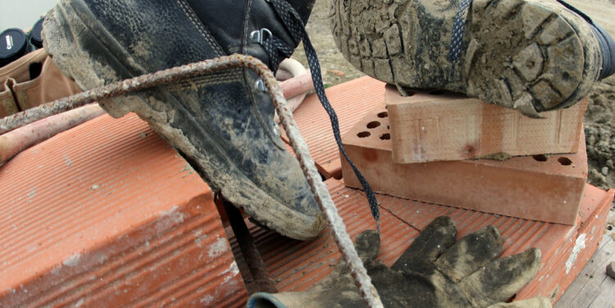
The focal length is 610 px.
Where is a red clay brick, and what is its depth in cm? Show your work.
Position in the image: (470, 176)
Opposite edges: (342, 162), (581, 195)
Span in the image = √((581 - 342)² + (195 - 162)²) = 241 px
Physical span ≈ 24.0 cm
Depth = focal length · physical span / span in the image = 610 · 24.0 / 241 = 60.7 cm
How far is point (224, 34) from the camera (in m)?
0.533
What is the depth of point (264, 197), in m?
0.539
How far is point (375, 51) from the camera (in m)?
0.614
